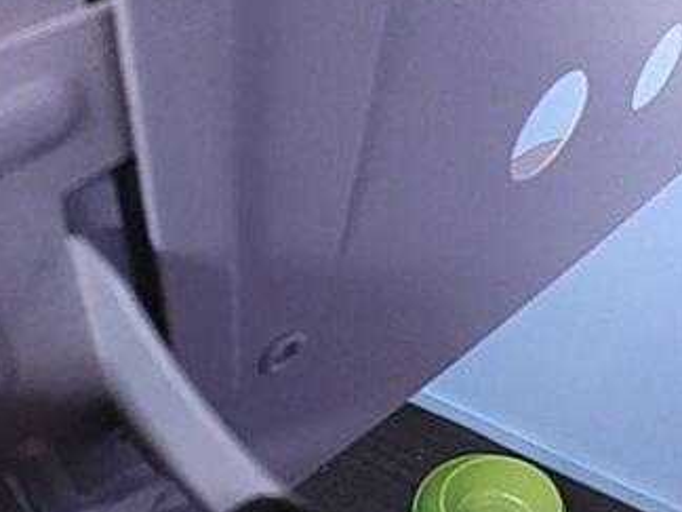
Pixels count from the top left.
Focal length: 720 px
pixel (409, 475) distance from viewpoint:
715mm
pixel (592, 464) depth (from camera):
712mm
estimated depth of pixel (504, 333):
716mm
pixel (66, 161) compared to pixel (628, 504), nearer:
pixel (66, 161)
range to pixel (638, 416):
653mm
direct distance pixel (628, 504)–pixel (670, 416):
111mm
